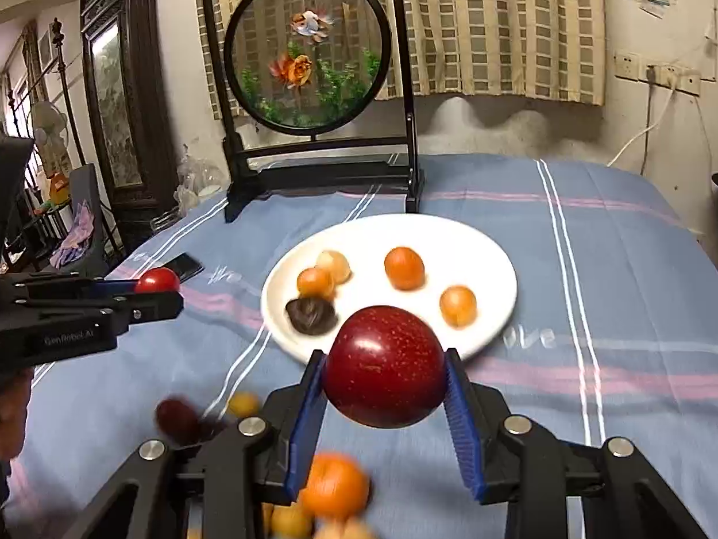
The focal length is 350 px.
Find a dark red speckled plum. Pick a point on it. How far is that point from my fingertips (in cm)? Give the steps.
Where the fingertips would meet: at (389, 366), depth ≈ 12.9 cm
Dark red speckled plum: at (386, 364), depth ≈ 9.9 cm
Ahead = object depth - fingertip depth = 9.9 - 12.9 = -3.0 cm
Right of the fingertips ≈ -0.1 cm
Down from the fingertips ≈ -0.9 cm
Total distance = √(ahead² + right² + down²) = √((-3.0)² + (-0.1)² + (-0.9)²) = 3.1 cm
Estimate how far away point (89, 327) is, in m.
0.114
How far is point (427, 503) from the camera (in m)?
0.191
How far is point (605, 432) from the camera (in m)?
0.203
